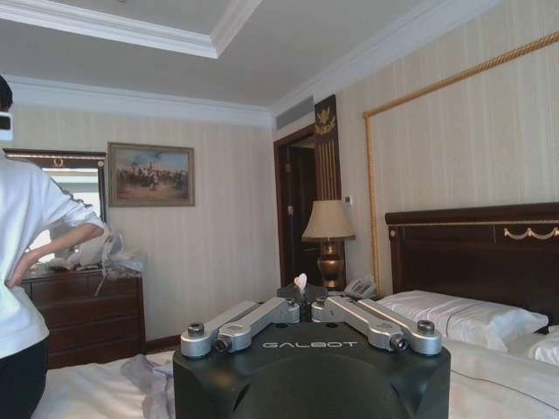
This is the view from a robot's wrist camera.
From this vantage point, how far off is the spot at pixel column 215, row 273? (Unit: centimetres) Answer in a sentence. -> Seen from the camera, the spot at pixel column 215, row 273 lies at a depth of 363.9 cm.
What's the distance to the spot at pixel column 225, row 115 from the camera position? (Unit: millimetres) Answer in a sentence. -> Relative to the camera, the spot at pixel column 225, row 115 sits at a depth of 3764 mm.
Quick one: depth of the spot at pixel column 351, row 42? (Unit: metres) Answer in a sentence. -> The z-distance from the camera to the spot at pixel column 351, row 42 is 2.610 m.
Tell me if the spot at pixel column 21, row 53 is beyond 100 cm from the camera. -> Yes.
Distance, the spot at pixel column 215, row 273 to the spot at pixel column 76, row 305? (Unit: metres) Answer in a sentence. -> Between the spot at pixel column 215, row 273 and the spot at pixel column 76, row 305, the distance is 1.356 m.
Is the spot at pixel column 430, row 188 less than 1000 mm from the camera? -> No.
